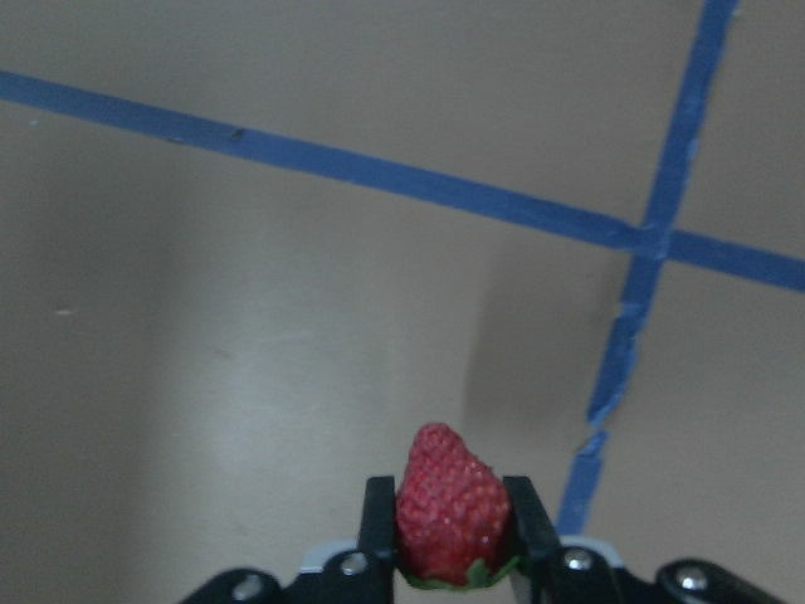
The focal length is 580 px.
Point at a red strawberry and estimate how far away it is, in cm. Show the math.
Location: (454, 506)
Opposite edges: (396, 505), (510, 505)
Span in the image = 510 − 396 = 114 px
True span ≈ 2.6 cm
Depth = focal length × true span / span in the image = 580 × 2.6 / 114 = 13.2 cm
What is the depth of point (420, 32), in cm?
18.4
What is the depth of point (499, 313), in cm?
19.1
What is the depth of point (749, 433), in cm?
18.6
